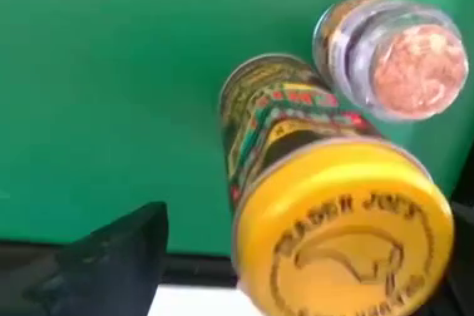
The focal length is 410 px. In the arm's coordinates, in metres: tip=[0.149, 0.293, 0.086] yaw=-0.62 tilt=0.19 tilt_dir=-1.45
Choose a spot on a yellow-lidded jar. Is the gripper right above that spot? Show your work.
Yellow-lidded jar: pixel (340, 242)
Where the gripper would land: (308, 215)
Gap right in the picture: about 0.001 m
Gap up in the picture: about 0.011 m (measured parallel to the ground, though from here the point appears below the landing spot)
Picture right, in the arm's axes = (cos(yaw), sin(yaw)) = (cos(-0.62), sin(-0.62)) = (0.814, -0.581)
Picture up, in the arm's axes = (-sin(yaw), cos(yaw)) = (0.581, 0.814)
Move = gap right * picture right + gap up * picture up = 0.001 * (0.814, -0.581) + 0.011 * (0.581, 0.814) = (0.007, 0.008) m
New position = tip + move = (0.149, 0.293) + (0.007, 0.008) = (0.156, 0.301) m
Length of the move = sqrt(0.007^2 + 0.008^2) = 0.011 m
Lined up (within 0.02 m)? 0.011 < 0.02, so yes
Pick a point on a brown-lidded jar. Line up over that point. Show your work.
Brown-lidded jar: pixel (396, 55)
Where the gripper would land: (308, 215)
Gap right in the picture: about 0.034 m
Gap up in the picture: about 0.033 m
Picture right, in the arm's axes = (cos(yaw), sin(yaw)) = (cos(-0.62), sin(-0.62)) = (0.814, -0.581)
Picture up, in the arm's axes = (-sin(yaw), cos(yaw)) = (0.581, 0.814)
Move = gap right * picture right + gap up * picture up = 0.034 * (0.814, -0.581) + 0.033 * (0.581, 0.814) = (0.047, 0.007) m
New position = tip + move = (0.149, 0.293) + (0.047, 0.007) = (0.196, 0.300) m
Length of the move = sqrt(0.047^2 + 0.007^2) = 0.048 m
Lined up before the move (within 0.02 m)? 0.048 >= 0.02, so no
